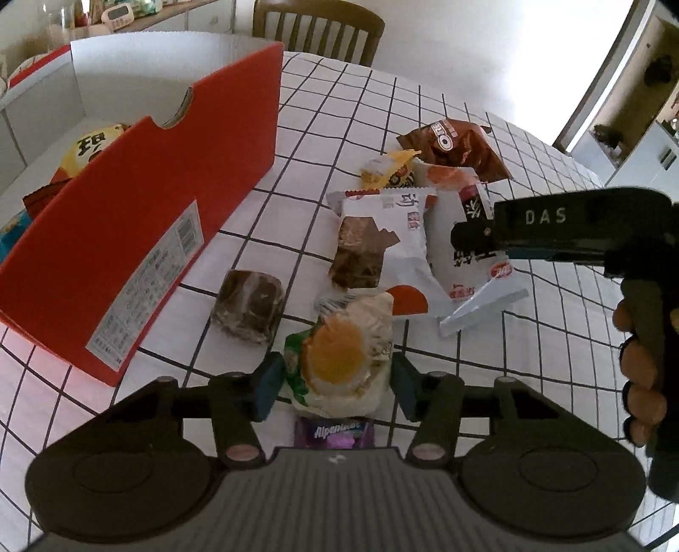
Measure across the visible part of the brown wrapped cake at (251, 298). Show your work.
Real span ≈ 3.6 cm
Edges: (237, 338), (261, 272)
Span in the image = √((261 − 237)² + (338 − 272)²) = 70 px
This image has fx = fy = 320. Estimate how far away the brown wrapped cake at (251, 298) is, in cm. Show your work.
Distance from the camera = focal length × real span / span in the image = 320 × 3.6 / 70 = 16.5 cm
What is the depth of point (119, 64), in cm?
18.7
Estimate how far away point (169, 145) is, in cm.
11.4
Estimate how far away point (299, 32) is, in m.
0.789
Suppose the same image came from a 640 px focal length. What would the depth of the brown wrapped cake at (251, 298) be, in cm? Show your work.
Distance from the camera = focal length × real span / span in the image = 640 × 3.6 / 70 = 32.9 cm
